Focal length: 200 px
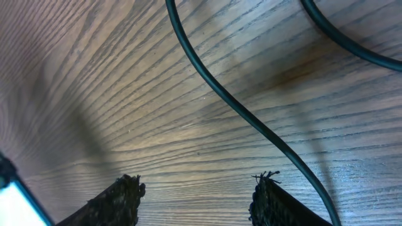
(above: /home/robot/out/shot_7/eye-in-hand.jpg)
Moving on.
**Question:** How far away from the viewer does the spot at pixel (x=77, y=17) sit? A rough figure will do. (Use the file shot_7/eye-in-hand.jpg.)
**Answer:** 7 in.

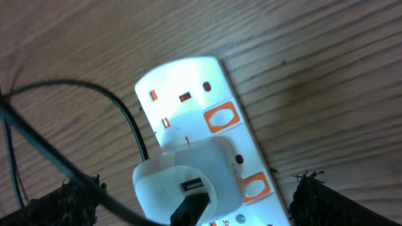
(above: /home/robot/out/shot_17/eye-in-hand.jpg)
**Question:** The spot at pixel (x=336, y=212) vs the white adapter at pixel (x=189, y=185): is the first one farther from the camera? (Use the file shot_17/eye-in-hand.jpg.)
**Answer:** Nope.

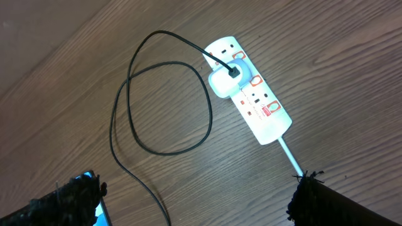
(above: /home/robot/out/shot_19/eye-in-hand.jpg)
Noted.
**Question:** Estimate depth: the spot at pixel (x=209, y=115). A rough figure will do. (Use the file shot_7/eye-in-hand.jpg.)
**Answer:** 6 in.

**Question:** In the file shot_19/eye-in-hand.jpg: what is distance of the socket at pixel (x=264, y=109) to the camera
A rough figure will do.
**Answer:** 14 in.

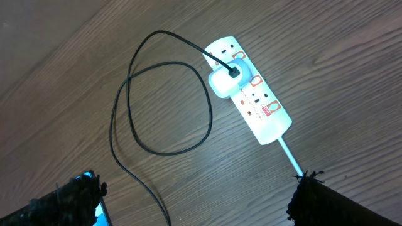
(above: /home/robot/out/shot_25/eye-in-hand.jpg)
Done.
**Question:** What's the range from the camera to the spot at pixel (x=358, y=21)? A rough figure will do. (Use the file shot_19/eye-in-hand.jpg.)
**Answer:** 13 in.

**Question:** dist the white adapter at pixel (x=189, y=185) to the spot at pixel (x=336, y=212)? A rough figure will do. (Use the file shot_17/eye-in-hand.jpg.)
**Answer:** 3 in.

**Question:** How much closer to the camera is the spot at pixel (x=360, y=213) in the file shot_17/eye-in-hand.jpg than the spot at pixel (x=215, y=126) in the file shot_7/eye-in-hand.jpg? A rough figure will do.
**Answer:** 4 in.

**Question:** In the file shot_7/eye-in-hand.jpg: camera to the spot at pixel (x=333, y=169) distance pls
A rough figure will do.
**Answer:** 5 in.

